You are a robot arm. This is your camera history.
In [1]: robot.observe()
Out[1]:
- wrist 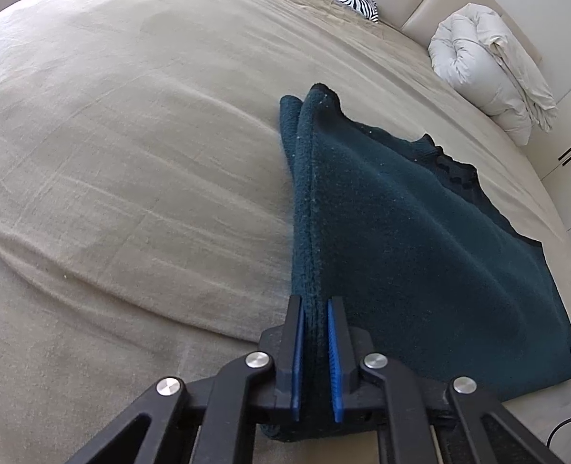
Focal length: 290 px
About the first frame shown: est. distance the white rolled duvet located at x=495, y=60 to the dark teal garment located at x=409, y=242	116.5cm
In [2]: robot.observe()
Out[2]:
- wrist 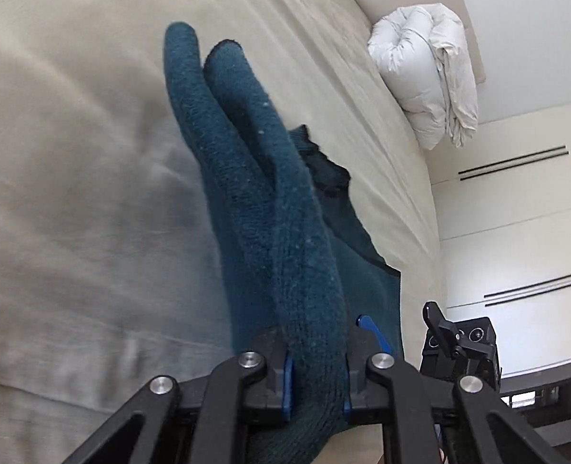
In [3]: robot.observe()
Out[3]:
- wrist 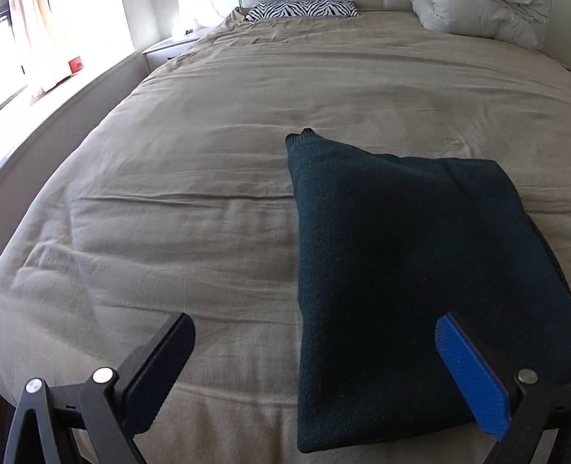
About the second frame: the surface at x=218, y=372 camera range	7.4cm
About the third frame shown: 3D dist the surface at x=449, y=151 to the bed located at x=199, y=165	33.4cm
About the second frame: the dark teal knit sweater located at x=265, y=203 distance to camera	11.1cm
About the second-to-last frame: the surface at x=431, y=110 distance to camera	104.0cm
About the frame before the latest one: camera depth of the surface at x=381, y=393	6.7cm
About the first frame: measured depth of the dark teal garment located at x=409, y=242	17.7cm
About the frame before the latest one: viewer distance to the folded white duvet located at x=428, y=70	90.2cm
